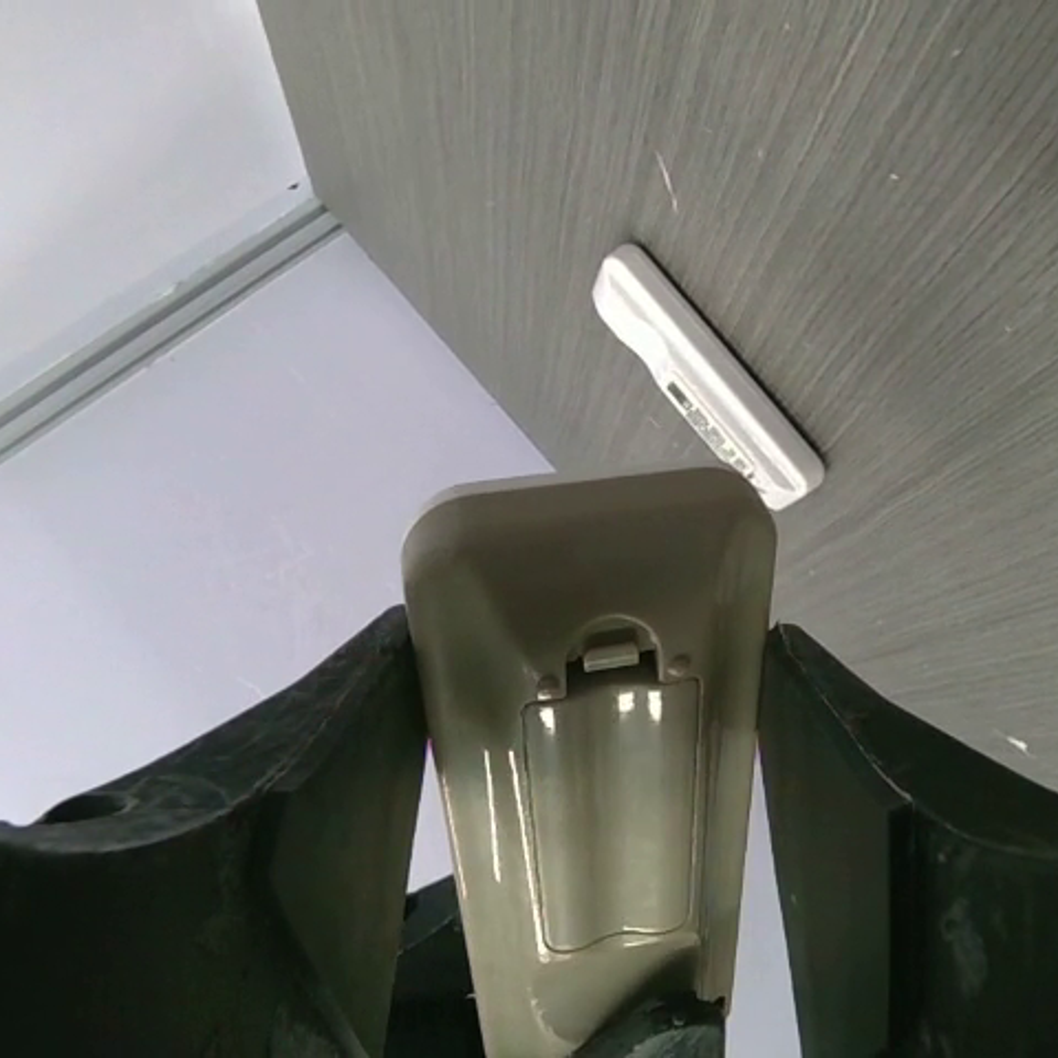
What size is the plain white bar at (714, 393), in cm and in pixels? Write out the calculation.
Physical span ≈ 13.1 cm
Edges: (604, 260), (801, 497)
Span in pixels = √((801 - 604)² + (497 - 260)²) = 308 px
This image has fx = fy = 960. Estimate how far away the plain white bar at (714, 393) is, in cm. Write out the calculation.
Depth = focal length · physical span / span in pixels = 960 · 13.1 / 308 = 40.8 cm
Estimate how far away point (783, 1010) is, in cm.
79.2
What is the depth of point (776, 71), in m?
0.270
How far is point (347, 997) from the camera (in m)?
0.099
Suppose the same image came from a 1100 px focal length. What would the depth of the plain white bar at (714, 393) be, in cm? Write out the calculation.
Depth = focal length · physical span / span in pixels = 1100 · 13.1 / 308 = 46.8 cm
